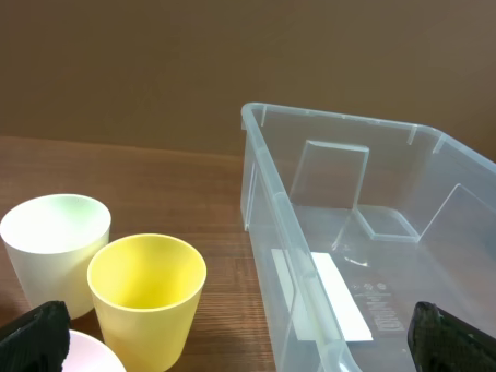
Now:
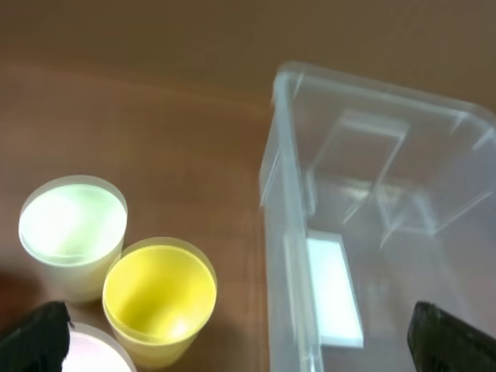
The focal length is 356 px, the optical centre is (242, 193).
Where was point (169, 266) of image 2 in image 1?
[156, 253]
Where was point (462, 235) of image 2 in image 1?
[445, 231]
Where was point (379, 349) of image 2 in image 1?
[390, 342]
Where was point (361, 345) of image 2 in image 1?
[372, 340]
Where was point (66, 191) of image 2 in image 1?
[49, 199]
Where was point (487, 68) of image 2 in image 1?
[428, 101]
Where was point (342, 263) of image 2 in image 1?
[334, 269]
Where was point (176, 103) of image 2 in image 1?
[154, 157]
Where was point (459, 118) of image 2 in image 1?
[413, 128]
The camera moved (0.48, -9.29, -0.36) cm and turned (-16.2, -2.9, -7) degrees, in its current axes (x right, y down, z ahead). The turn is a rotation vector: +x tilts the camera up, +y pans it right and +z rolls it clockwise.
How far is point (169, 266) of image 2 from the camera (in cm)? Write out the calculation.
Same point in image 1: (156, 253)
Lens distortion: small
Without the rotation = (156, 253) rotated by (16.2, 2.9, 7) degrees = (175, 142)
Shift in y = 142 - 266 = -124 px
Pixels from centre = 142 - 193 = -51 px
Depth = (focal length × move down - pixels from centre × move ahead) / shift = (356 × (-9.29) - (-51) × (-0.36)) / (-124) = (-3307.24 - 18.36) / (-124) = -3325.6 / (-124) = 26.8 cm
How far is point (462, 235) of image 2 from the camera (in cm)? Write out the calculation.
Same point in image 1: (445, 231)
Lens distortion: small
Without the rotation = (445, 231) rotated by (16.2, 2.9, 7) degrees = (469, 156)
Shift in y = 156 - 235 = -79 px
Pixels from centre = 156 - 193 = -37 px
Depth = (focal length × move down - pixels from centre × move ahead) / shift = (356 × (-9.29) - (-37) × (-0.36)) / (-79) = (-3307.24 - 13.32) / (-79) = -3320.56 / (-79) = 42.0 cm
